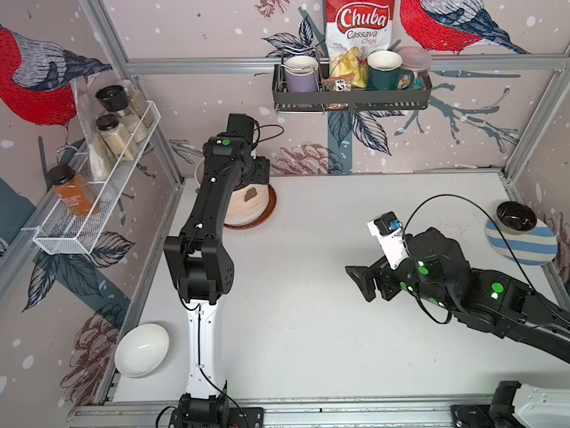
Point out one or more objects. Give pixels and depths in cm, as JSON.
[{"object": "green mug", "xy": [384, 68], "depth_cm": 80.7}, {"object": "purple mug", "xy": [301, 71], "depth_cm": 81.0}, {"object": "pink lidded glass jar", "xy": [416, 59], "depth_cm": 86.2}, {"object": "small snack packet", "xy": [337, 84], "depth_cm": 86.0}, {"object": "small black bowl", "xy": [514, 217], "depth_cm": 107.8}]
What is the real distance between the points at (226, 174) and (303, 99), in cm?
33.2
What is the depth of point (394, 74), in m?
0.83
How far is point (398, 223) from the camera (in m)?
0.57
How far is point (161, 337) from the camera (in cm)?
82.3
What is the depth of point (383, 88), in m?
0.85
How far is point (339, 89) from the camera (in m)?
0.86
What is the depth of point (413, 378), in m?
0.81
